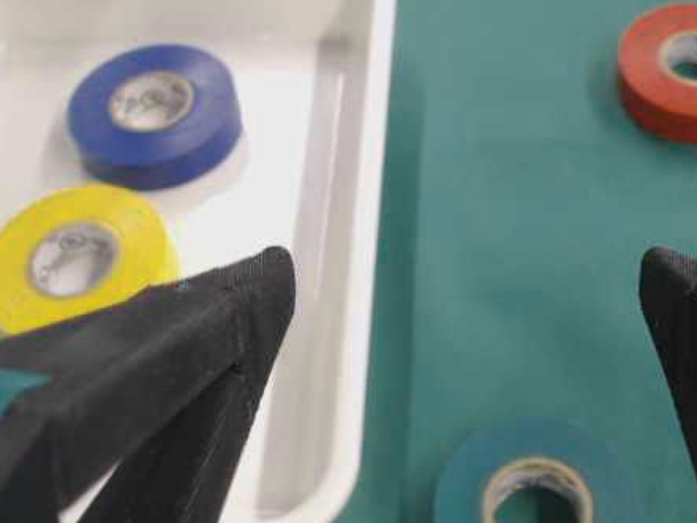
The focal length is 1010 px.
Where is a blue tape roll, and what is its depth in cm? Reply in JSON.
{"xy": [155, 116], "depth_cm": 46.9}
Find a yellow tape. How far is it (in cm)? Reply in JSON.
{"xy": [106, 215], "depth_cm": 41.8}
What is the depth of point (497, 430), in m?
0.36
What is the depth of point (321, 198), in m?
0.45
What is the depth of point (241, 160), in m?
0.46
